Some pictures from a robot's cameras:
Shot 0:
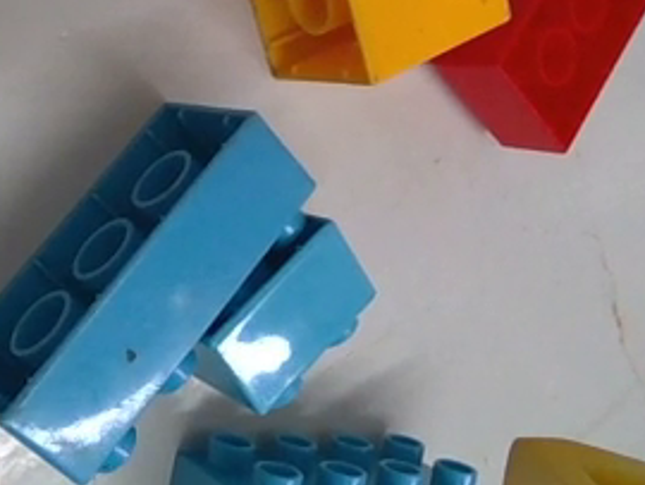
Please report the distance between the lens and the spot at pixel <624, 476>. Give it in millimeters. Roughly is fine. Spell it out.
Eighty-six millimetres
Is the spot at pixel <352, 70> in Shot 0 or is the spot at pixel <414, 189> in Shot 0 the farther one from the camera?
The spot at pixel <414, 189> in Shot 0
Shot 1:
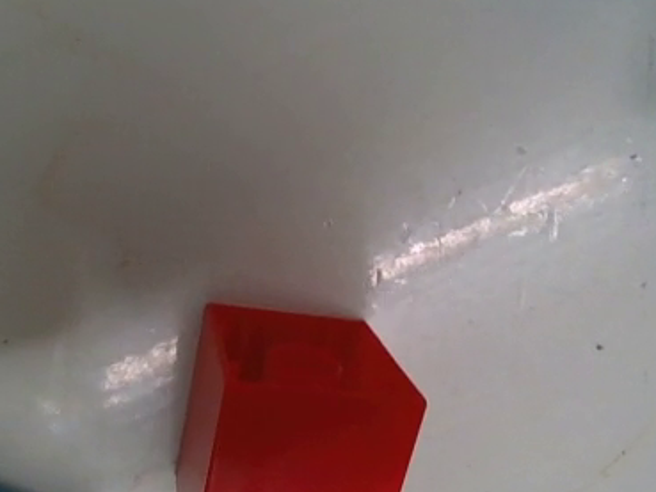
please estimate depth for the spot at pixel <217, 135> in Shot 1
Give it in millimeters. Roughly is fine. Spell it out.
One hundred eighteen millimetres
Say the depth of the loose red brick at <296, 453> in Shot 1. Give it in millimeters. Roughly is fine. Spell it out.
One hundred three millimetres
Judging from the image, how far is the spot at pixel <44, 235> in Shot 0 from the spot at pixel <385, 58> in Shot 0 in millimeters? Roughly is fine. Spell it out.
Seventy millimetres
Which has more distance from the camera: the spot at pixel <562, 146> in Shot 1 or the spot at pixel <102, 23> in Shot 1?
The spot at pixel <562, 146> in Shot 1
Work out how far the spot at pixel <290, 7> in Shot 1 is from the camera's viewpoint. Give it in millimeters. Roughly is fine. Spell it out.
One hundred fifteen millimetres
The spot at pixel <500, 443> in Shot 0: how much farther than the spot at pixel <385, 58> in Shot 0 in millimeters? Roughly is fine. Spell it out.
Eighty-seven millimetres
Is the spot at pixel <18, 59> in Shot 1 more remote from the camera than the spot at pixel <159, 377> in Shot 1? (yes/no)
No
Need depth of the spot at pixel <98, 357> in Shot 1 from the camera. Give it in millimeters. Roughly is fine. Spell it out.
One hundred twenty-four millimetres
